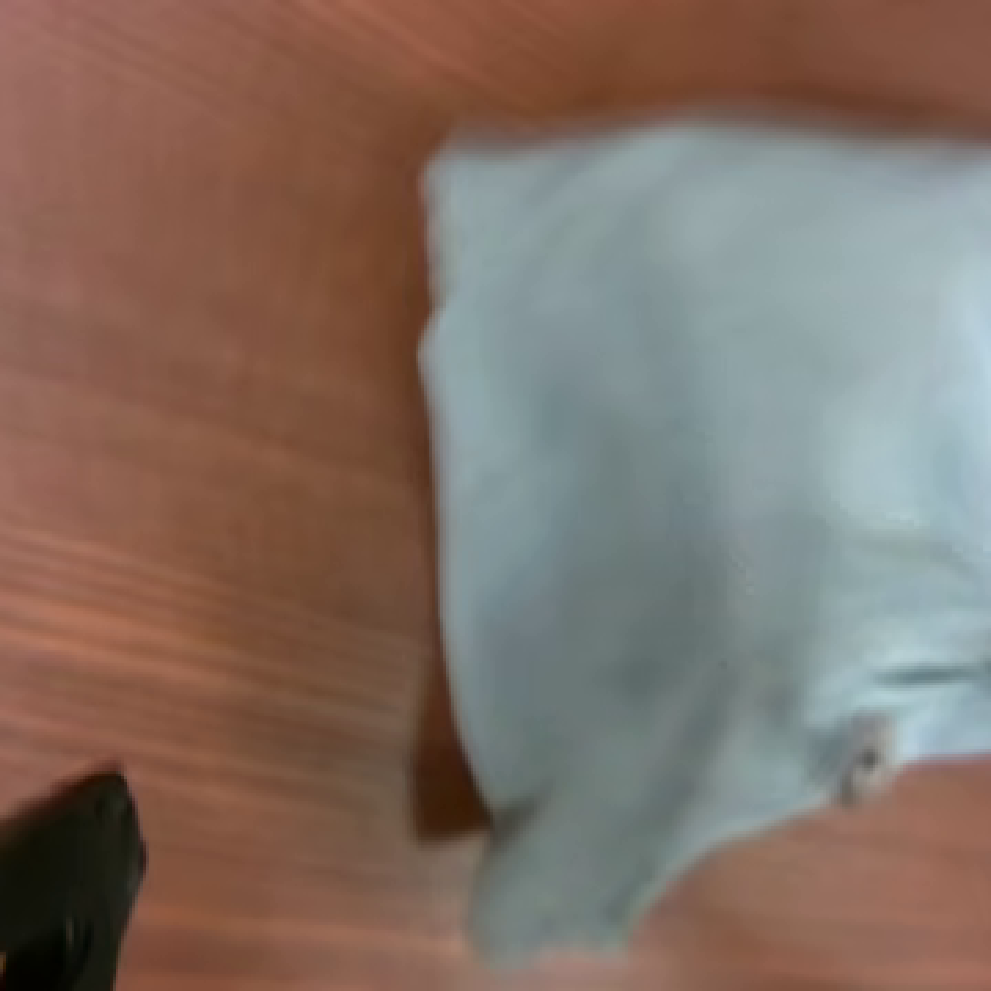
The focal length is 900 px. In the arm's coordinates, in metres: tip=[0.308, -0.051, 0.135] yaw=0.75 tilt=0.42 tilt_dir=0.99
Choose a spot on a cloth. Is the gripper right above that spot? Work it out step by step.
Cloth: pixel (752, 348)
Spot straight below the gripper: (338, 443)
Error right in the picture ~ 0.118 m
Error up in the picture ~ 0.016 m
Picture right, in the arm's axes = (cos(yaw), sin(yaw)) = (cos(0.75), sin(0.75)) = (0.732, 0.682)
Picture up, in the arm's axes = (-sin(yaw), cos(yaw)) = (-0.682, 0.732)
Move = error right * picture right + error up * picture up = 0.118 * (0.732, 0.682) + 0.016 * (-0.682, 0.732) = (0.075, 0.092) m
Goal = tip + move = (0.308, -0.051) + (0.075, 0.092) = (0.383, 0.041) m
Distance to move = sqrt(0.075**2 + 0.092**2) = 0.119 m
Lined up (within 0.02 m)? 0.119 >= 0.02, so no
